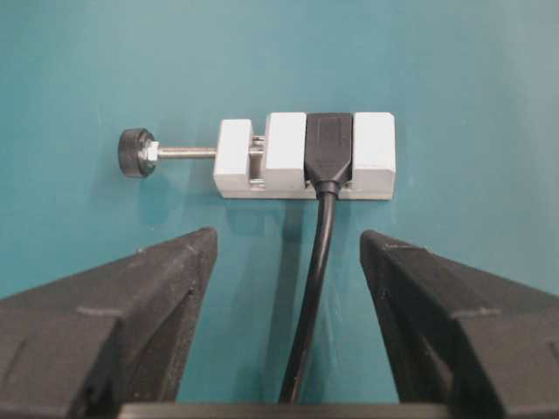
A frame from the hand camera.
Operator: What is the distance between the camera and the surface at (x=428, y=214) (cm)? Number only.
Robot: 19.5
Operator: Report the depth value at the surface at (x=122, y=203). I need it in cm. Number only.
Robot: 21.2
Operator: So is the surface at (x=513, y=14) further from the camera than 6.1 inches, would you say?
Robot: yes
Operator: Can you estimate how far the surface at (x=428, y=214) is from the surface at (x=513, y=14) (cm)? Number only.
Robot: 10.7
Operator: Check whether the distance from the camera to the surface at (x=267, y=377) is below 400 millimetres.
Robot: yes
